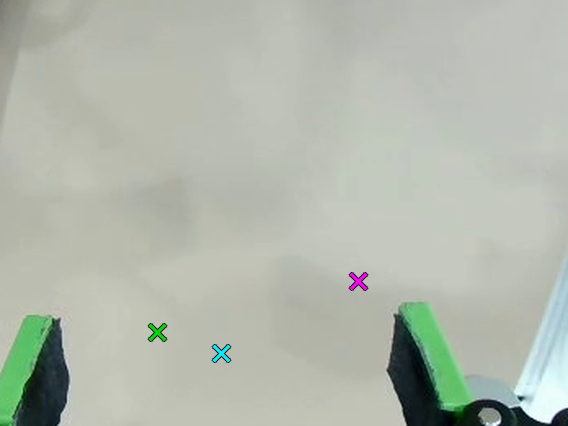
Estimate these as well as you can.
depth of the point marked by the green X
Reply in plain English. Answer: 26.6 cm or so.
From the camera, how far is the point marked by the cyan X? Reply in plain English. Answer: Somewhere near 27.5 cm.
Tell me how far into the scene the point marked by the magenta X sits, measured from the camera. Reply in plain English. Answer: The camera is 28.3 cm from the point marked by the magenta X.
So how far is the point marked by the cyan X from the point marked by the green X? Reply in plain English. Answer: approx 3.2 cm
